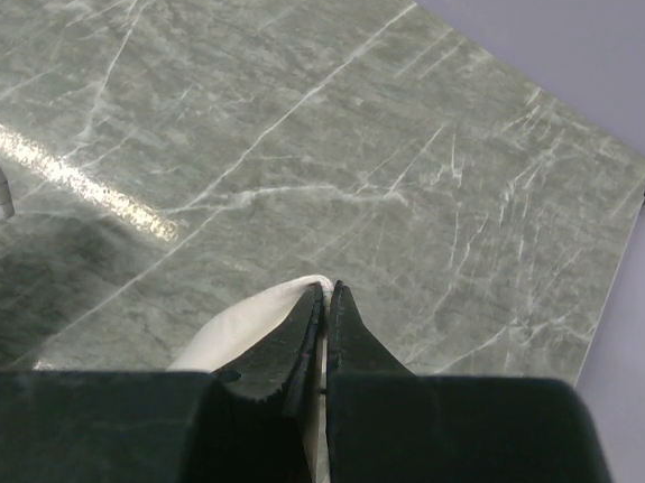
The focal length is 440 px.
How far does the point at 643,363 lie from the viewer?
1.340 ft

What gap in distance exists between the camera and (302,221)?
1.305 feet

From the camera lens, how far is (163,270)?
371mm

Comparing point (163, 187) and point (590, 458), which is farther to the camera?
point (163, 187)

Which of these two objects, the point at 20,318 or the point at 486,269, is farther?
the point at 486,269

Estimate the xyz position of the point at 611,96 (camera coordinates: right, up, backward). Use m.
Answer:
(0.296, 0.148, -0.432)

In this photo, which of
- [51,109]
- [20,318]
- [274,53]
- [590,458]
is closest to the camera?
[590,458]

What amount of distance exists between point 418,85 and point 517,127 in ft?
0.38

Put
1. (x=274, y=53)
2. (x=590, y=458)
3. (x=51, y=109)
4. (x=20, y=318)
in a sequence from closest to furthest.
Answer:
(x=590, y=458)
(x=20, y=318)
(x=51, y=109)
(x=274, y=53)

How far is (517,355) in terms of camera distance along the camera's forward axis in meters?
0.42

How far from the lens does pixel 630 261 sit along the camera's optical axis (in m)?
0.46

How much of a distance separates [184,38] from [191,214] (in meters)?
0.16

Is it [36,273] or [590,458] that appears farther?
[36,273]

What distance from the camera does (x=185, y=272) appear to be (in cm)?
37.4

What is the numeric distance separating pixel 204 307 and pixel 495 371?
0.27m

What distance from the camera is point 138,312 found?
1.190ft

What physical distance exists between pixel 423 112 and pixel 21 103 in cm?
35.3

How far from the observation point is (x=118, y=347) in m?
0.36

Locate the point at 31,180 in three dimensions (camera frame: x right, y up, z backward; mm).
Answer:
(-233, 49, -363)

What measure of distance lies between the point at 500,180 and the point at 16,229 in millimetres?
434

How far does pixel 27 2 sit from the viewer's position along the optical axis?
382 mm

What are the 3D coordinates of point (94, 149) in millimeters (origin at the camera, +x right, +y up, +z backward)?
(-189, 77, -375)

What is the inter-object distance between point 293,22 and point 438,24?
0.15 m
